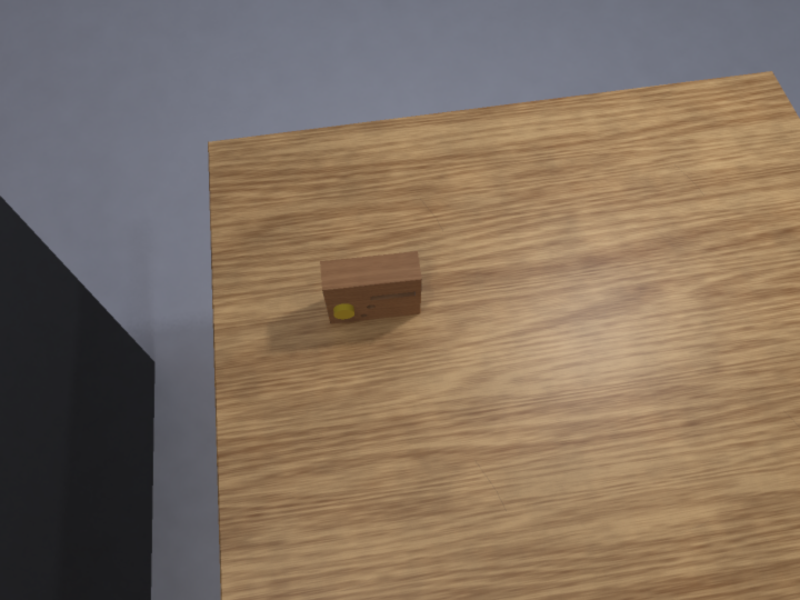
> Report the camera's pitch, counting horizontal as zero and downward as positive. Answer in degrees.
63°
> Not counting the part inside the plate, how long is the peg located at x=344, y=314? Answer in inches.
0.3in
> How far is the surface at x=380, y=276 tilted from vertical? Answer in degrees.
90°
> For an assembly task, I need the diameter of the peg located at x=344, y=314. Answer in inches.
0.9in
